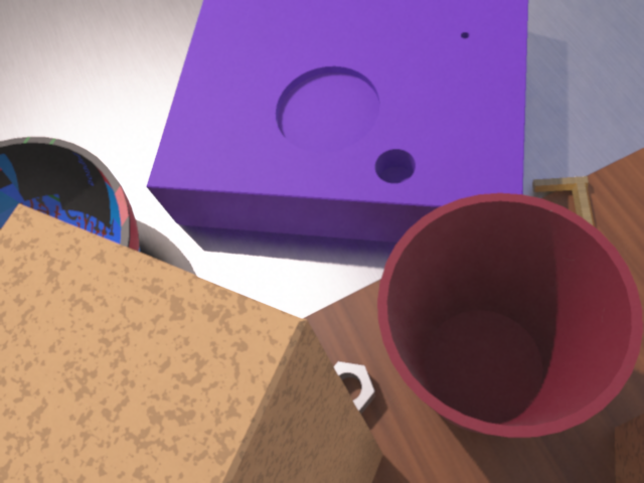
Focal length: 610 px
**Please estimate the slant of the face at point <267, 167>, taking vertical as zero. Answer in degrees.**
about 90°

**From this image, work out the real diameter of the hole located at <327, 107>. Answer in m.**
about 0.048 m

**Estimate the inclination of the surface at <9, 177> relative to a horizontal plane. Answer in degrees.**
about 67°

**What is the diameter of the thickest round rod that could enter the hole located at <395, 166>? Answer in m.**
about 0.017 m

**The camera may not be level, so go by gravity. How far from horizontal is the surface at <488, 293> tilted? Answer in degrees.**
about 82°

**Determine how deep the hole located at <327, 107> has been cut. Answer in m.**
about 0.005 m

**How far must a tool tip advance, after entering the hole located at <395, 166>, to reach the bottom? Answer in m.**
about 0.015 m

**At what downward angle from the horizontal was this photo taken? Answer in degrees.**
about 64°

